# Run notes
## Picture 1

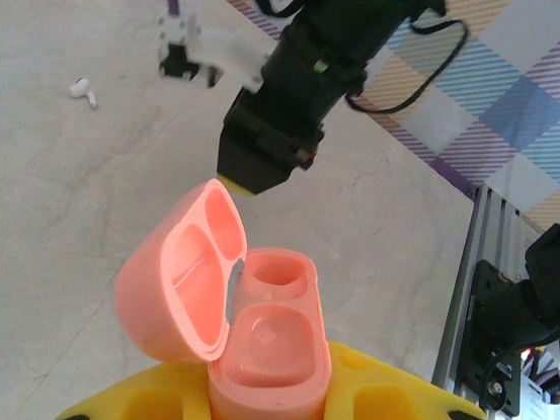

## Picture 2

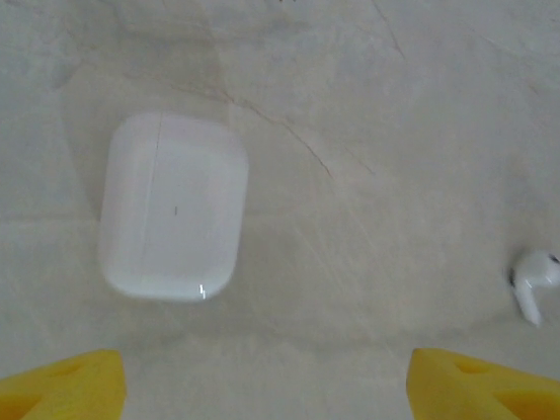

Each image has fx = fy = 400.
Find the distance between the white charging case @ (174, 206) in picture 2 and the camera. I'd say 12.0 cm.
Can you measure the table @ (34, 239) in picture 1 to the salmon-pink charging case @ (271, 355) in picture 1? Around 28.0 cm.
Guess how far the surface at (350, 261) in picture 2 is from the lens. The depth is 15.8 cm.
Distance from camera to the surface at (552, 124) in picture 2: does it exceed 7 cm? yes
